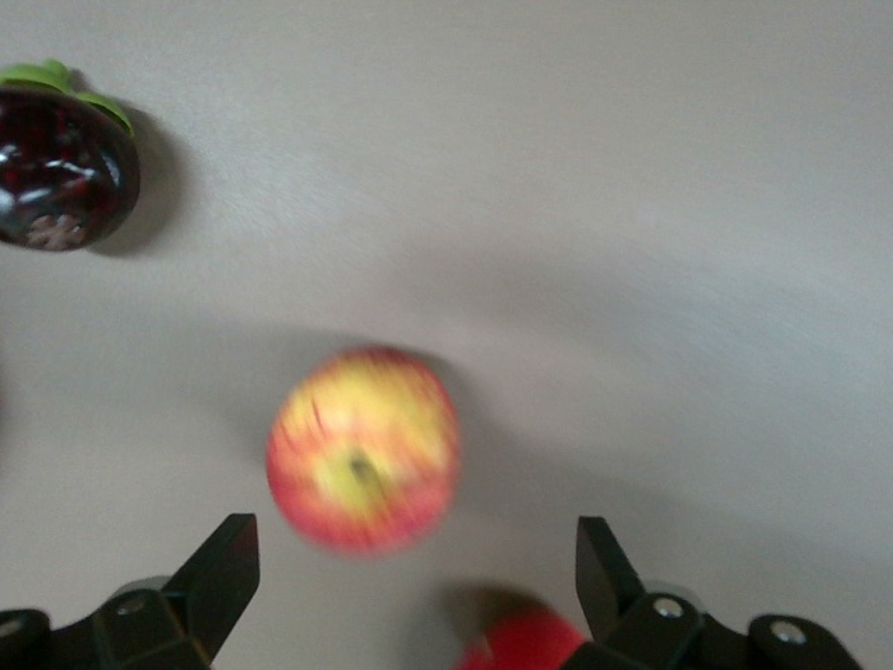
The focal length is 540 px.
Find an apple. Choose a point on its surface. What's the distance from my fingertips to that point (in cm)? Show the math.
Where the fingertips would meet: at (417, 545), depth: about 16.4 cm
Apple: at (366, 448), depth: about 17.8 cm
Ahead = object depth - fingertip depth = 17.8 - 16.4 = 1.4 cm
Right of the fingertips: about -1.8 cm
Down from the fingertips: about -2.7 cm
Distance = sqrt(ahead^2 + right^2 + down^2) = sqrt(1.4^2 + (-1.8)^2 + (-2.7)^2) = 3.5 cm
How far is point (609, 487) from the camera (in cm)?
25.3
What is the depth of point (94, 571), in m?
0.26
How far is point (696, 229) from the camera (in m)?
0.23
